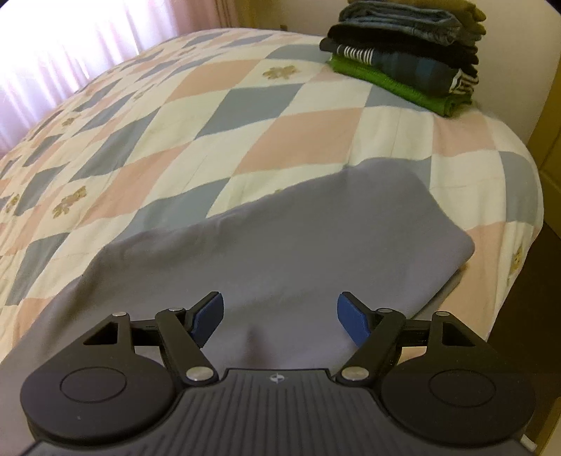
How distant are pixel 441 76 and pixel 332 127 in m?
0.230

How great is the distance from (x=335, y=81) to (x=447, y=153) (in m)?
0.259

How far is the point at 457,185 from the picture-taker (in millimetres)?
265

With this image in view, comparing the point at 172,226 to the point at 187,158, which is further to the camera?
the point at 187,158

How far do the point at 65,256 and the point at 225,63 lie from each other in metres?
0.481

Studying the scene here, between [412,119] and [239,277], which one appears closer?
[239,277]

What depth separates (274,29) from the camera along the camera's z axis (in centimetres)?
163.4

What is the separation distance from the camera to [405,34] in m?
0.309

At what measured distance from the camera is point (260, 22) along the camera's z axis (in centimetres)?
165.5

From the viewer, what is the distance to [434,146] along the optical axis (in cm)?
30.9

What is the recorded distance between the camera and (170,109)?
0.409 meters

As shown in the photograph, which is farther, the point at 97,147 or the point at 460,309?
the point at 97,147

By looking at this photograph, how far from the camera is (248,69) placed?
1.499 ft

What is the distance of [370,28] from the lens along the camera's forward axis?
0.347 meters

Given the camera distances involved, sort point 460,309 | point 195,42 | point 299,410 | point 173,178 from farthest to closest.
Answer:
point 195,42 → point 173,178 → point 460,309 → point 299,410

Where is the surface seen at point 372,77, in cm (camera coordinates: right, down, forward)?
(18.4, -31.6, 42.1)

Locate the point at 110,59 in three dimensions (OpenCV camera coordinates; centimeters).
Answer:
(-107.8, -114.0, 111.6)

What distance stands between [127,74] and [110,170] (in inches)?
25.05

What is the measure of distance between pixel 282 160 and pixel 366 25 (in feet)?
1.111

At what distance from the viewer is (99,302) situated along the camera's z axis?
203mm

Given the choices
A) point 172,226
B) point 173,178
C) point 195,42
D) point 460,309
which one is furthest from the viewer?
point 195,42

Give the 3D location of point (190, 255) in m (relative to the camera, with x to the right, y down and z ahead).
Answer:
(-0.079, 0.016, 0.223)

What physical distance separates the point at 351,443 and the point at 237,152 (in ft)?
1.093
